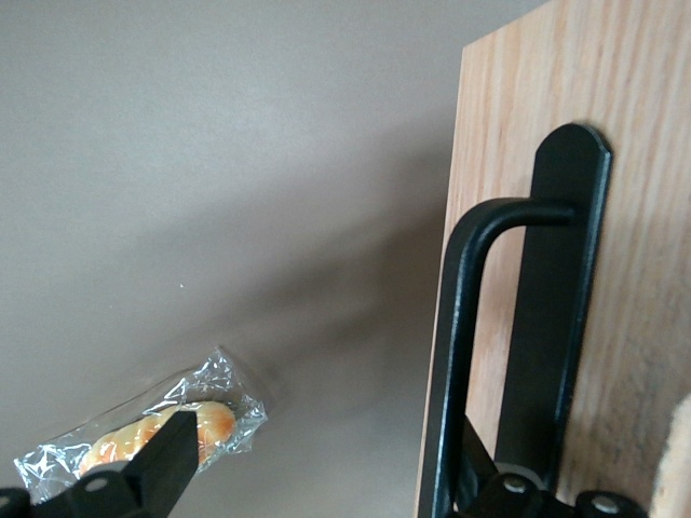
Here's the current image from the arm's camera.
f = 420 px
Prompt: Calculate the distance from the spot at x=633, y=226 to the handle bar at x=458, y=324.
Response: 4.7 cm.

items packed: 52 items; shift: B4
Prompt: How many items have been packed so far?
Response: So far, 52 items have been packed.

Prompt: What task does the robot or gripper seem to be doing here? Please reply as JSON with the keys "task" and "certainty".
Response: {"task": "possibly picking up or moving a wrapped bread roll", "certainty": "low"}

Prompt: Is the spot at x=408, y=371 in excess of 16 cm from the lens?
Response: Yep.

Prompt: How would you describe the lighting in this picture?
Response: Fairly dim, with soft shadows.

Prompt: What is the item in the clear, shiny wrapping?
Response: It looks like a golden-brown bread roll in a clear plastic wrapper.

